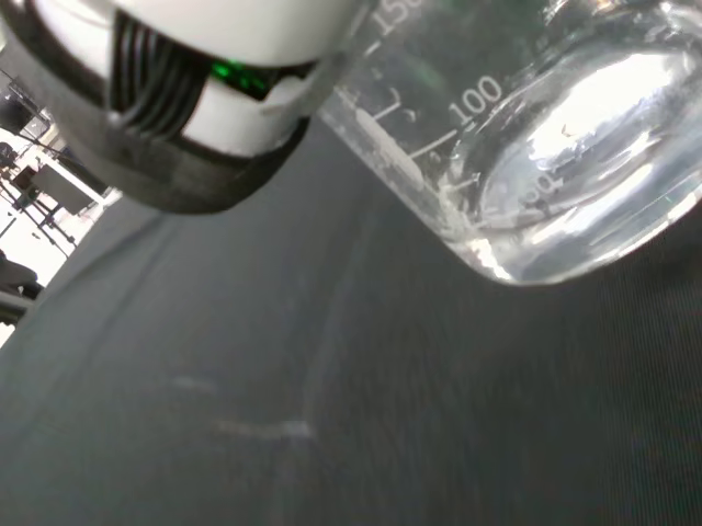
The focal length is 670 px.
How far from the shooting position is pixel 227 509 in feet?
0.671

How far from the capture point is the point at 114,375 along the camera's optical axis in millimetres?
353

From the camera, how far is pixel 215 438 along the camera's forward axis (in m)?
0.237

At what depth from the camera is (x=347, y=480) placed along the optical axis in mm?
177

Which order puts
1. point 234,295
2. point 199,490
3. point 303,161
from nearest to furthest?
point 199,490, point 234,295, point 303,161

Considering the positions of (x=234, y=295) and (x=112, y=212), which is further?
(x=112, y=212)

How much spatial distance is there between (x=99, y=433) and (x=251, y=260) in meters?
0.106

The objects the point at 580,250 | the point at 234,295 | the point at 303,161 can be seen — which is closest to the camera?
the point at 580,250

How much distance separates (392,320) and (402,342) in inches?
0.51

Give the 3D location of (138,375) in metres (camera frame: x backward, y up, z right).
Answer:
(-0.330, -0.055, -0.105)

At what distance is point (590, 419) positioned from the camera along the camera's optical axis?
0.456 feet

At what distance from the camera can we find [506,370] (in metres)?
0.164

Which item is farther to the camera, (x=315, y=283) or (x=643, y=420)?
(x=315, y=283)

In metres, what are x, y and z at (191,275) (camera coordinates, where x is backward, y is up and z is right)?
(-0.378, -0.006, -0.092)

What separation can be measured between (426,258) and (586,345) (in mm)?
78

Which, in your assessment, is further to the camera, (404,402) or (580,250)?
(404,402)

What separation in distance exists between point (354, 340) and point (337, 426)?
0.109ft

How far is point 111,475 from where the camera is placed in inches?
10.82

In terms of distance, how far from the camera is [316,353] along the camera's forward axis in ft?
0.754

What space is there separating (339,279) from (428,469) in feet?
0.347

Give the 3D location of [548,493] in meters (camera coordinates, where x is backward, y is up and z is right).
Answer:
(-0.135, -0.046, 0.039)

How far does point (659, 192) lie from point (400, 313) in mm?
101

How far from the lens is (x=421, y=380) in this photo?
0.182 m
